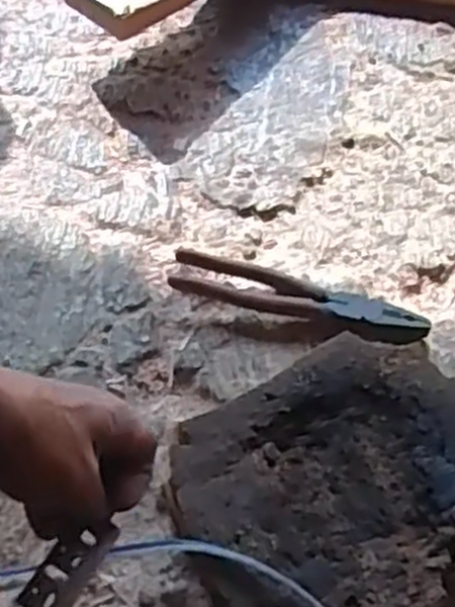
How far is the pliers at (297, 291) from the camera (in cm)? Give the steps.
Edges: (176, 261), (431, 329)
True size parallel to the image plane ≈ 20.4 cm
Size in pixels = √((431 - 176)² + (329 - 261)²) = 264 px
Focal length ≈ 800 px
Depth = focal length × true size / size in pixels = 800 × 20.4 / 264 = 61.8 cm
